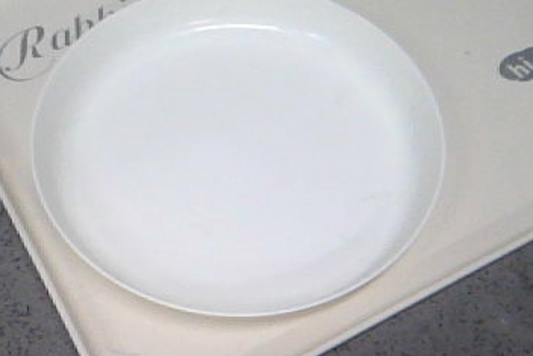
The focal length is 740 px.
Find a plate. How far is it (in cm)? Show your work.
Pixel: (238, 147)
Edge pixels: (32, 149), (442, 149)
Apparent size = 442 - 32 = 410 px
Actual size ≈ 18.4 cm
Distance = focal length * actual size / apparent size = 740 * 18.4 / 410 = 33.2 cm
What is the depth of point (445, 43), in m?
0.38
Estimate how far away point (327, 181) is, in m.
0.34
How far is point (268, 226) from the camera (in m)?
0.33
